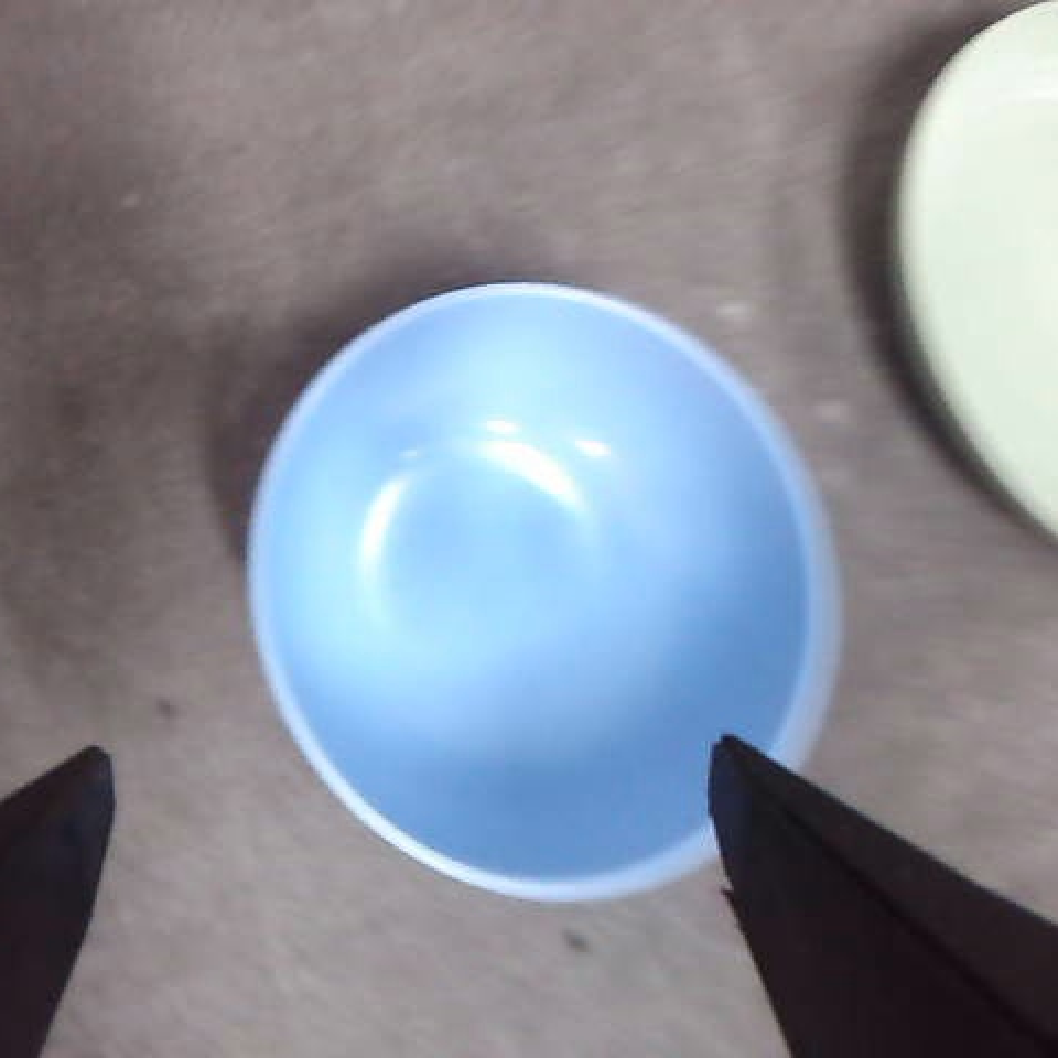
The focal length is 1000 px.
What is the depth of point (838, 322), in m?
0.318
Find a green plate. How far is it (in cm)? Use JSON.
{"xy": [1003, 164], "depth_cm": 33.6}
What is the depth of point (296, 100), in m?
0.287
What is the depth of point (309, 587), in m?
0.240
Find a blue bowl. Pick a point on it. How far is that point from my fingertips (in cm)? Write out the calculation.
Where the fingertips would meet: pixel (423, 770), depth ≈ 12.3 cm
Blue bowl: pixel (543, 560), depth ≈ 27.3 cm
Forward = object depth - fingertip depth = 27.3 - 12.3 = 15.0 cm
Right of the fingertips ≈ 3.4 cm
Down from the fingertips ≈ -2.1 cm
Straight-line distance = √(forward² + right² + down²) = √(15.0² + 3.4² + (-2.1)²) = 15.5 cm
